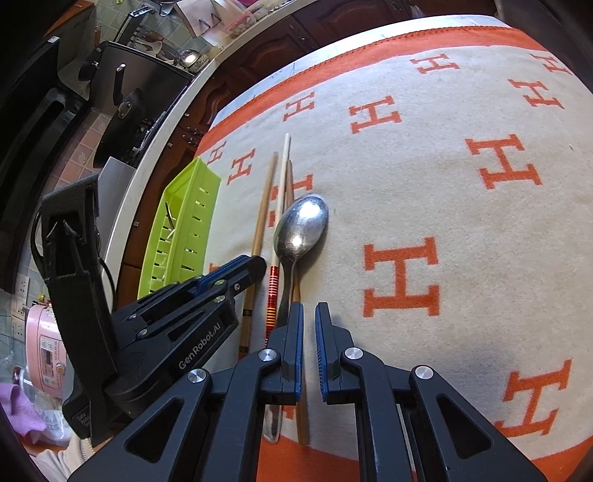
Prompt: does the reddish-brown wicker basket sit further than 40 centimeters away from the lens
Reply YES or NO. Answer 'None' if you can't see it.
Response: None

Prompt: Give a pixel on the spoon handle, and its distance along the optical axis in cm. Answer 'None' if you can't see it.
Response: [284, 296], 16 centimeters

